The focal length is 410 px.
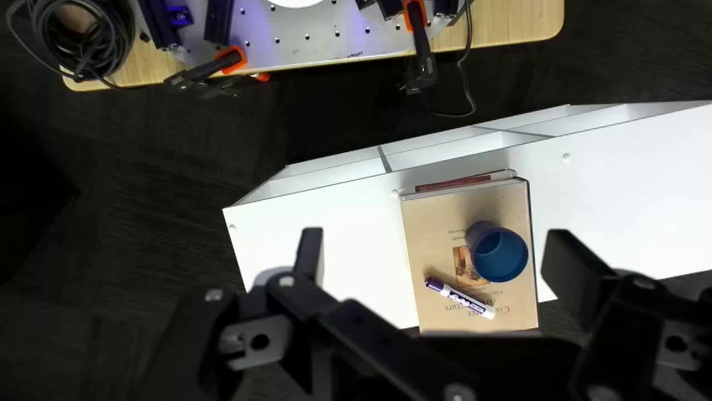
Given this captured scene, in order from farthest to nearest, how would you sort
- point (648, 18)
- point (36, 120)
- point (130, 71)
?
1. point (36, 120)
2. point (648, 18)
3. point (130, 71)

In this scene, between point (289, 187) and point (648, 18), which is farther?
point (648, 18)

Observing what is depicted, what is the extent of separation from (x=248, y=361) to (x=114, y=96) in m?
1.44

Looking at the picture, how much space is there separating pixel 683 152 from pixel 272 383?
4.651ft

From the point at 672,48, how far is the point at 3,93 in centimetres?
207.8

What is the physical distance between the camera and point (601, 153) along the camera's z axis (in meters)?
0.70

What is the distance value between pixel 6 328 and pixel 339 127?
55.55 inches

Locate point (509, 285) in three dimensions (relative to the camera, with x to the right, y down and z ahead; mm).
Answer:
(240, 133, 647)

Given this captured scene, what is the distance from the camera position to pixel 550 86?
4.181ft

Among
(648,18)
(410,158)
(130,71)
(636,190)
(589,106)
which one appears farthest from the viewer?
(648,18)

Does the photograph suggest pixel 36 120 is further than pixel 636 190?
Yes

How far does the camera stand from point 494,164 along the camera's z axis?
0.70 meters

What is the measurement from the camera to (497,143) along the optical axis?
917 mm

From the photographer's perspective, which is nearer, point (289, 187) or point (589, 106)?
point (289, 187)

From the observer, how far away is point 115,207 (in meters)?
1.37

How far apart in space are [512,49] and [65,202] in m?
1.50

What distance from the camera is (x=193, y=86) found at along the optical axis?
1.832 feet

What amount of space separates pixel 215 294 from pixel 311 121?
123.0cm

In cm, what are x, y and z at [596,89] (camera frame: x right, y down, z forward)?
(74.3, -35.2, 127.6)

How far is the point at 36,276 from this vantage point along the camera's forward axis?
1.43 metres

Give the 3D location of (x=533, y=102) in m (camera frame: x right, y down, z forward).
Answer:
(0.550, -0.313, 1.287)

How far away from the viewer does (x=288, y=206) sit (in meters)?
0.72

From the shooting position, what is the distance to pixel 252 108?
1292 millimetres
